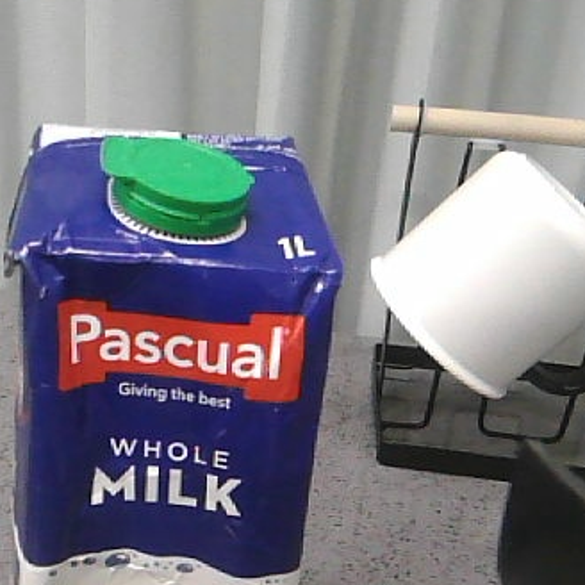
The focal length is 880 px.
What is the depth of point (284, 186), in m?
0.219
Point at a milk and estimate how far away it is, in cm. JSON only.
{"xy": [181, 284], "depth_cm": 18.7}
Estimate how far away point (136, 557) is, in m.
0.215
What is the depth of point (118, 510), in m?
0.210
